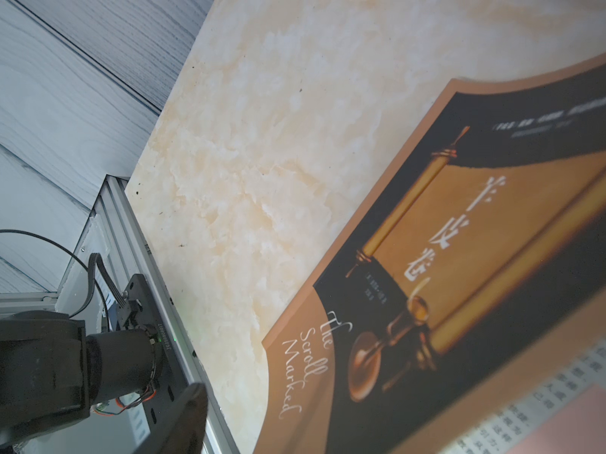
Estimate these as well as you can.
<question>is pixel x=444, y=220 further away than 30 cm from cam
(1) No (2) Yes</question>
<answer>1</answer>
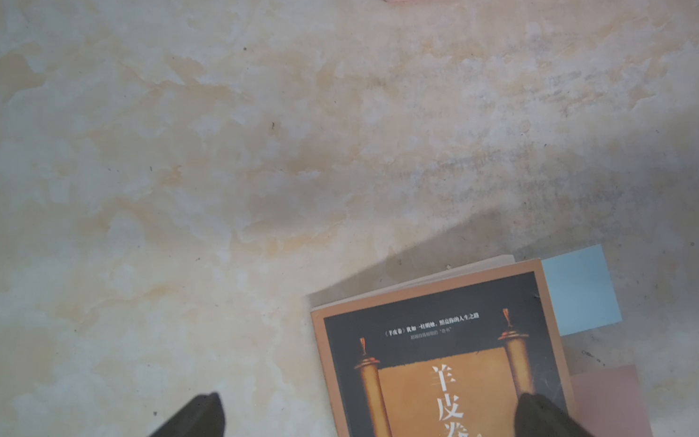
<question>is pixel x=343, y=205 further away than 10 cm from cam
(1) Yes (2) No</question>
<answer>1</answer>
